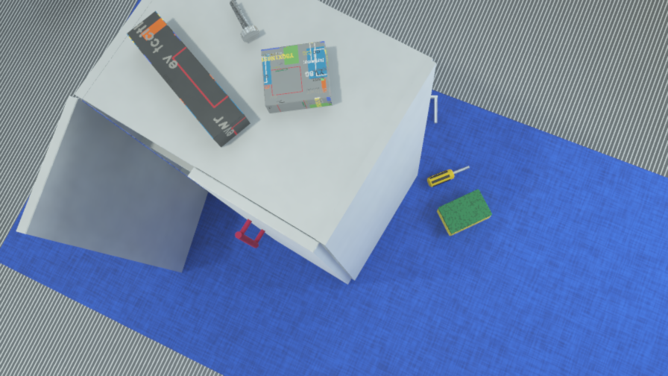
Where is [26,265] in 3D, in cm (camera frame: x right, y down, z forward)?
(-69.1, 17.3, 130.9)

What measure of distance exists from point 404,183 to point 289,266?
1.041ft

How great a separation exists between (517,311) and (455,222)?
0.714ft

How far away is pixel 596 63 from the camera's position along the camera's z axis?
6.667 feet

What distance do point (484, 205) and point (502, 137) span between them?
17.0cm

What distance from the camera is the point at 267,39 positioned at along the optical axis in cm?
75.6

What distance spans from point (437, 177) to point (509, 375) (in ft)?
1.392

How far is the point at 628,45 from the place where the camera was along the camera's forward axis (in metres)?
2.035

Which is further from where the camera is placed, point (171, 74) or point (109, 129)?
point (109, 129)

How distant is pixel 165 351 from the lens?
1949 millimetres

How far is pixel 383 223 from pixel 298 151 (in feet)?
1.558

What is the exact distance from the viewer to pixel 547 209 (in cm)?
122.5

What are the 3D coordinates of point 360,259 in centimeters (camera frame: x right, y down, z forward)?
(5.1, 13.6, 111.4)

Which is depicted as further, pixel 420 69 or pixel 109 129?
pixel 109 129

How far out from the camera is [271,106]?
70.9cm

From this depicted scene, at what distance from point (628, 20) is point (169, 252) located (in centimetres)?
178.0

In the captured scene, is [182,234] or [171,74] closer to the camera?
[171,74]

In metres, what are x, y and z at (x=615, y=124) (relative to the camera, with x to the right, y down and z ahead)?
(0.954, -0.214, 1.976)

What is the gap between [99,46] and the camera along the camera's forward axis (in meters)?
2.238

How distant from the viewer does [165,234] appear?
1138mm

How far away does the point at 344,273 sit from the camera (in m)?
1.064

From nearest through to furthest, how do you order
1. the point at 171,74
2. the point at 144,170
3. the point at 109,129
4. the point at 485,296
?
the point at 171,74 < the point at 109,129 < the point at 144,170 < the point at 485,296

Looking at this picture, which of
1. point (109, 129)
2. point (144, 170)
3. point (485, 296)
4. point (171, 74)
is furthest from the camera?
point (485, 296)
